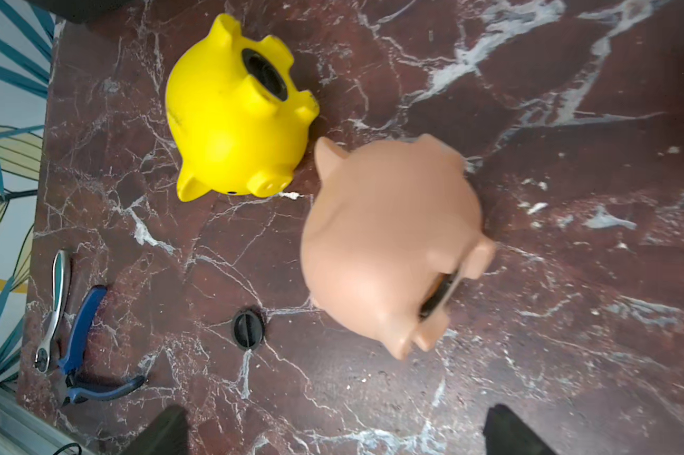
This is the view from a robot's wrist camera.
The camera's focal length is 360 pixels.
how to center the jaws on the yellow piggy bank at (x=241, y=116)? left or right, up or down, how much
left: 63 mm / up: 40 mm

How far away along the pointing direction is the peach piggy bank at (x=392, y=244) from the gripper fingertips?
95 mm

Lateral offset direction of the peach piggy bank at (x=392, y=244) relative to the TCP: left or right?
right

How far should the end effector advance along its axis to be level with the yellow piggy bank at (x=241, y=116)?
179 mm

